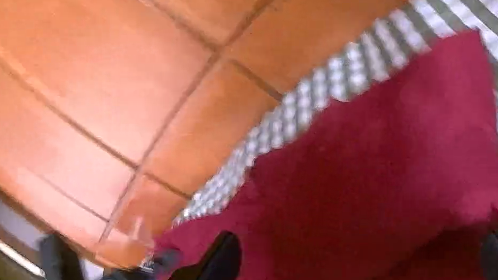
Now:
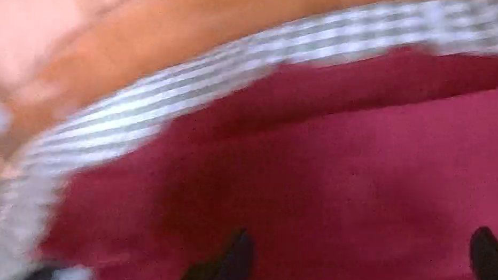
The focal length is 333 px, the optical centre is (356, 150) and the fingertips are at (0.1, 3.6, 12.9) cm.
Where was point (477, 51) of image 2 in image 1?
[366, 87]
